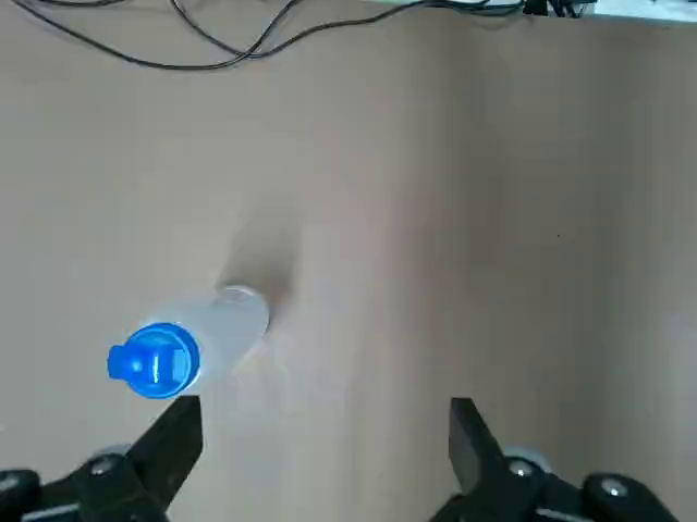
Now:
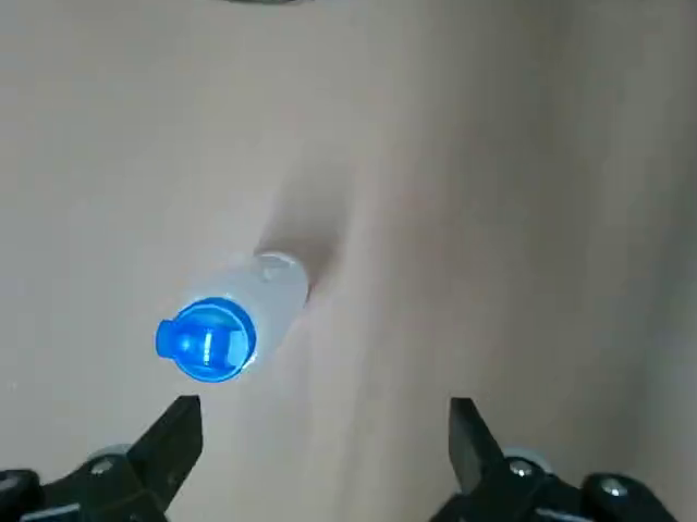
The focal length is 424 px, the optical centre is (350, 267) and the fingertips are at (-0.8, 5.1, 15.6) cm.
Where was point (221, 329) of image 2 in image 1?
[165, 350]
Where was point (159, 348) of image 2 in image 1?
[111, 371]
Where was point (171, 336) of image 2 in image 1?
[122, 359]
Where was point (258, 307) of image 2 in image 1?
[205, 329]
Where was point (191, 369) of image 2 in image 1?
[142, 388]
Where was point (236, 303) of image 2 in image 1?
[181, 327]
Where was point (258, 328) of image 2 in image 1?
[203, 348]
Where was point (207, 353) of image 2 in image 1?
[156, 373]
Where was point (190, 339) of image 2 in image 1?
[139, 361]
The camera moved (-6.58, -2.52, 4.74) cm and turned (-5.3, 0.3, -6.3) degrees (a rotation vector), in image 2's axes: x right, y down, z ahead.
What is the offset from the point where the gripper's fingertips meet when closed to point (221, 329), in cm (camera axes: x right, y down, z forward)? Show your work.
In image 1: (165, 350)
Lens distortion: small
With the camera's turn undone = (165, 350) rotated by (5.3, -0.3, 6.3) degrees = (159, 290)
Parallax in x = 159 - 221 = -62 px
Pixels from centre = 159 - 350 = -191 px
Depth = (focal length × move right - pixels from centre × move ahead) / parallax = (424 × (-6.58) - (-191) × 4.74) / (-62) = (-2789.92 - (-905.34)) / (-62) = -1884.58 / (-62) = 30.4 cm
Right of the camera = (x - centre x) × depth / focal length = (221 - 350) × 30.4 / 424 = -9.2 cm
Down from the camera = (y - centre y) × depth / focal length = (329 - 267) × 30.4 / 424 = 4.4 cm
From the fingertips = (right, down, depth) - fingertips = (-9.2, 4.4, 30.4) - (-0.8, 5.1, 15.6) = (-8.4, -0.7, 14.8) cm
Is that point where the fingertips would close? no
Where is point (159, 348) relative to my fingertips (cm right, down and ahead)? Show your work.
In image 1: (111, 371)
Lens distortion: small
With the camera's turn undone = (111, 371) rotated by (5.3, -0.3, 6.3) degrees = (104, 304)
Parallax in x = 104 - 159 = -55 px
Pixels from centre = 104 - 350 = -246 px
Depth = (focal length × move right - pixels from centre × move ahead) / parallax = (424 × (-6.58) - (-246) × 4.74) / (-55) = (-2789.92 - (-1166.04)) / (-55) = -1623.88 / (-55) = 29.5 cm
Right of the camera = (x - centre x) × depth / focal length = (159 - 350) × 29.5 / 424 = -13.3 cm
Down from the camera = (y - centre y) × depth / focal length = (348 - 267) × 29.5 / 424 = 5.6 cm
From the fingertips = (right, down, depth) - fingertips = (-13.3, 5.6, 29.5) - (-0.8, 5.1, 15.6) = (-12.5, 0.5, 13.9) cm
Is that point where the fingertips would close? no
